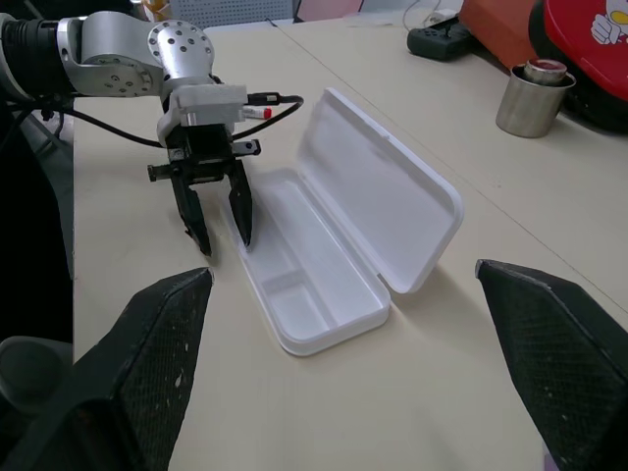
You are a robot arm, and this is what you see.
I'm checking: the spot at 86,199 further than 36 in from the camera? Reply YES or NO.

NO

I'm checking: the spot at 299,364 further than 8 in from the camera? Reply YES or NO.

YES

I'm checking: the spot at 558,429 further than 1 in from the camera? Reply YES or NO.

YES

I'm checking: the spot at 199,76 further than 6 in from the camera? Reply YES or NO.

YES

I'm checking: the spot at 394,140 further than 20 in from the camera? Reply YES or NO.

NO

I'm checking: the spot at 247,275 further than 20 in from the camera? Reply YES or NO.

NO

